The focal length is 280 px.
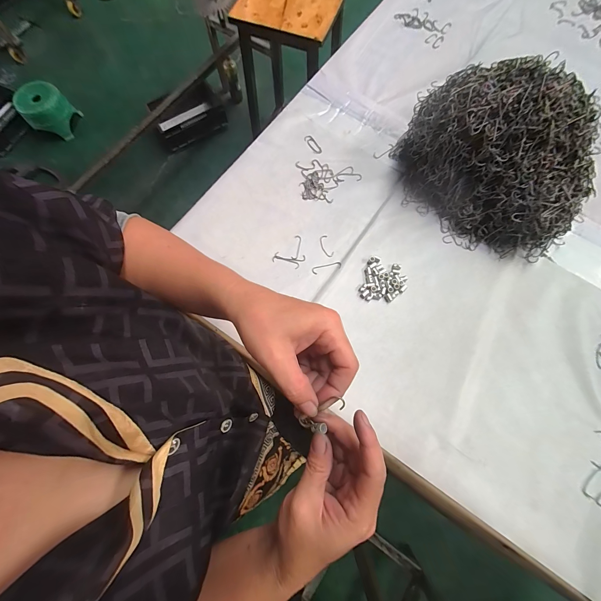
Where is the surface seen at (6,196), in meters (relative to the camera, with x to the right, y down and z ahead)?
(-0.192, -0.068, 0.182)

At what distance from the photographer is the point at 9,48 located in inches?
65.60

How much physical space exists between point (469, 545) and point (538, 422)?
0.89 metres

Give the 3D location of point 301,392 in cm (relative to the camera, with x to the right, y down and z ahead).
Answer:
(0.0, 6.6, 20.0)

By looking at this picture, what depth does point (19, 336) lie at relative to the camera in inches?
6.42

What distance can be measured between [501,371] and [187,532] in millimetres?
419

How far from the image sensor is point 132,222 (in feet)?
0.95

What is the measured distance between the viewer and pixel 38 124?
4.588ft

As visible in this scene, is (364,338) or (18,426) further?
(364,338)

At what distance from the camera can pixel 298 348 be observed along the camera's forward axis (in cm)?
21.2

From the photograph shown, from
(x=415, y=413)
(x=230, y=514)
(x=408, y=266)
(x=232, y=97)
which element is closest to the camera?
(x=230, y=514)

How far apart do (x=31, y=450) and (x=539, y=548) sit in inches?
20.12

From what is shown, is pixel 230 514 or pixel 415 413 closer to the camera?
pixel 230 514

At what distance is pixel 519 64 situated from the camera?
36.2 cm

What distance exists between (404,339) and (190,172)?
63.50 inches

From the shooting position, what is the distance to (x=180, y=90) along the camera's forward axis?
1114 millimetres

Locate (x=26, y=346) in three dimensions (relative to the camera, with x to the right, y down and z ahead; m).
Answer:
(-0.166, 0.028, 0.168)

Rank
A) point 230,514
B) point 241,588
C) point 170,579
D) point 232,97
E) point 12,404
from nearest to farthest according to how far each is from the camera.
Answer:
point 12,404
point 170,579
point 241,588
point 230,514
point 232,97

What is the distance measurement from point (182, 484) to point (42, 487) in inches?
3.38

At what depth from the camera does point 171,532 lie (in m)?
0.20

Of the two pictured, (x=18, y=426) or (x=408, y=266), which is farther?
(x=408, y=266)

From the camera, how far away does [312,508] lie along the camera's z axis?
0.20m

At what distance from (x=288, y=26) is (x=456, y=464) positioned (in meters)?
1.19
